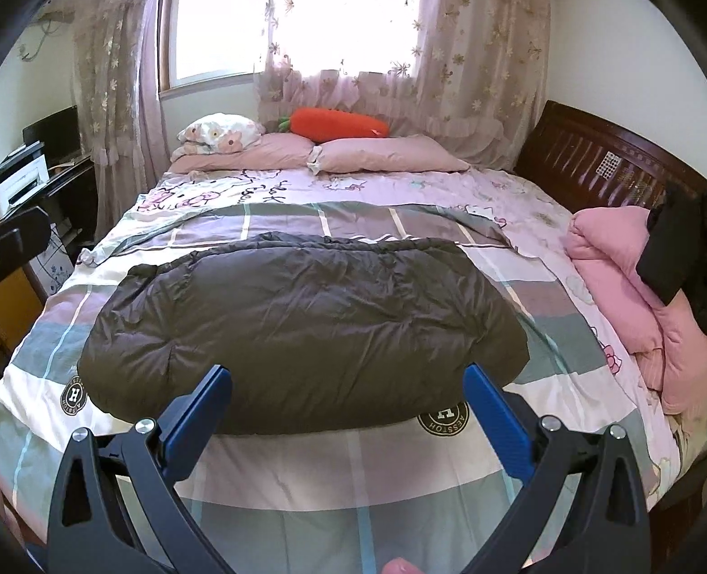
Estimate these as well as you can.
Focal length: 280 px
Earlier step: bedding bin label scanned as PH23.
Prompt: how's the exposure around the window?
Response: The window is blown out to white by bright daylight.

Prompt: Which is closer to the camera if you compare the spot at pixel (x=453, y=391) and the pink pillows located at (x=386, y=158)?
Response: The spot at pixel (x=453, y=391).

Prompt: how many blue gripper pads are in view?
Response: two

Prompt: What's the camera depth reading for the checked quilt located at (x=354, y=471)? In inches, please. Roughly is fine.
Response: 11 inches.

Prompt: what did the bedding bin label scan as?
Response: The bedding bin label scanned as PH23.

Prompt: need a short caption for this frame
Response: Dark puffy garment on a bed

